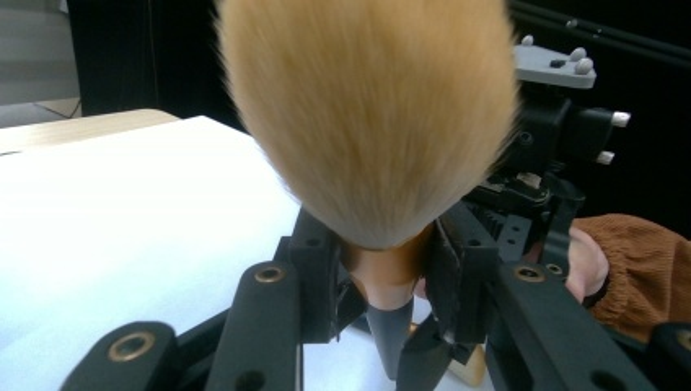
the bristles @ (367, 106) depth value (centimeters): 5
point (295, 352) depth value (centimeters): 5
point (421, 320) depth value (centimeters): 30
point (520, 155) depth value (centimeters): 17
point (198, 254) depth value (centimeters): 29
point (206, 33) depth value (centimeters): 115
